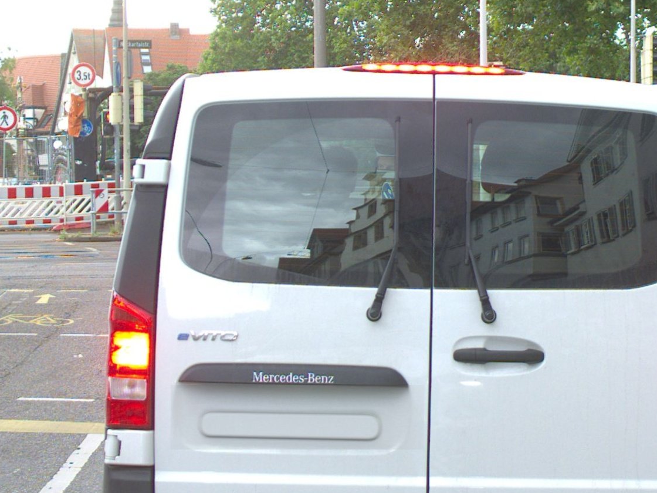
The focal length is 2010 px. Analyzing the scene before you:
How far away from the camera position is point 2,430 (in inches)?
473

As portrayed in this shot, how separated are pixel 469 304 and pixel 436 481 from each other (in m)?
0.49

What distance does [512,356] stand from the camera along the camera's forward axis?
5406 mm

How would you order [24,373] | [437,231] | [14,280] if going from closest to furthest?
[437,231]
[24,373]
[14,280]

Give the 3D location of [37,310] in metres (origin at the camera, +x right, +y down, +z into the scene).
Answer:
(-3.02, 0.66, 21.00)

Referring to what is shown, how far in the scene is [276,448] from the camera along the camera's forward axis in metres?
5.44

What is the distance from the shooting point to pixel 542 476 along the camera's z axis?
5.42m

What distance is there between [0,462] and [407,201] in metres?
5.98

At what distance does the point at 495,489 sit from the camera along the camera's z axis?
17.9ft

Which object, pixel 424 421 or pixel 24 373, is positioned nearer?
pixel 424 421

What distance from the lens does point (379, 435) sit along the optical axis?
5494 mm

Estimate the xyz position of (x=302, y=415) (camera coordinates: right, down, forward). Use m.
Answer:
(-0.07, 0.45, 5.45)

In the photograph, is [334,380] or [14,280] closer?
[334,380]

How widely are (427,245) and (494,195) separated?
227 millimetres

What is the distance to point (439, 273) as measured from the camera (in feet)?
17.7

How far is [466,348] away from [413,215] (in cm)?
39

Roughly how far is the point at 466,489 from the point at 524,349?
412 mm

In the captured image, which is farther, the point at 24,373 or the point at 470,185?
the point at 24,373

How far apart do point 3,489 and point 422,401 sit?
16.5 ft

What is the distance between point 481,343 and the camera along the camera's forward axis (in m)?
5.42

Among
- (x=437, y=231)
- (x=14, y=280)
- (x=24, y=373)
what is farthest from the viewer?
(x=14, y=280)

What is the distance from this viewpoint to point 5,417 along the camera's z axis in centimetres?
1261

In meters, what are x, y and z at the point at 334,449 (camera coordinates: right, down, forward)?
(0.02, 0.54, 5.39)
